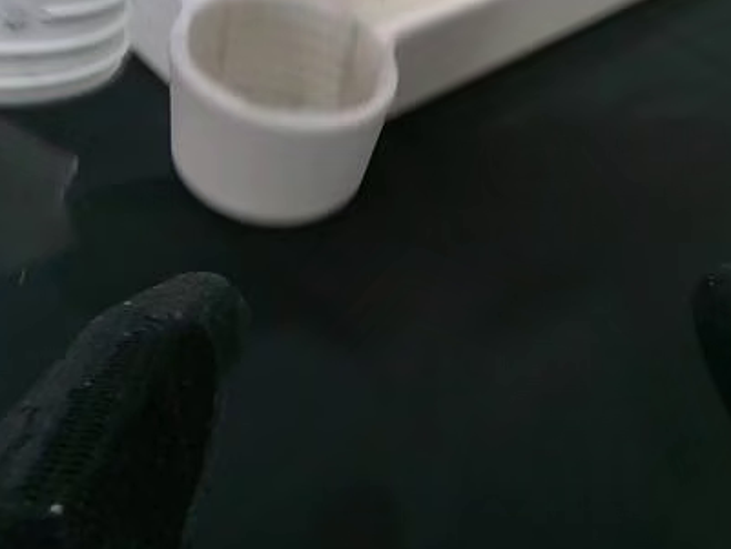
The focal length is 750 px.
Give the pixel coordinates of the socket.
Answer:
(279, 104)

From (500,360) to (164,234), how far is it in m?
0.106

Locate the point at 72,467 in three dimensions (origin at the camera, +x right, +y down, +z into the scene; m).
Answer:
(-0.024, 0.016, 0.065)

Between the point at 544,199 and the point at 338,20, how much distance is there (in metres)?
0.101

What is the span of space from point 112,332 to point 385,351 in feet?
0.461

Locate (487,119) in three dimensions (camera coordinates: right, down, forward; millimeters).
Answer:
(49, -63, 294)

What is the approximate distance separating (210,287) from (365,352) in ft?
0.387

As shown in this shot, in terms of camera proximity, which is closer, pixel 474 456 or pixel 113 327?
pixel 113 327

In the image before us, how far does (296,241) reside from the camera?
0.234m

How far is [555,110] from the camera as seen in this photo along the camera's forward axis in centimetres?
31.0

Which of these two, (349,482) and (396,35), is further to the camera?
(396,35)

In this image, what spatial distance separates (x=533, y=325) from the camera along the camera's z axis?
23.4 centimetres

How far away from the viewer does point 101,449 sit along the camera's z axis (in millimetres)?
67

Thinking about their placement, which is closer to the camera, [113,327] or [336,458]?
[113,327]

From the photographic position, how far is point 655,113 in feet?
1.075

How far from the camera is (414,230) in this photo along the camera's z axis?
0.248 metres

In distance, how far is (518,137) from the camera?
29.2 centimetres

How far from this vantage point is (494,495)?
19.6 cm
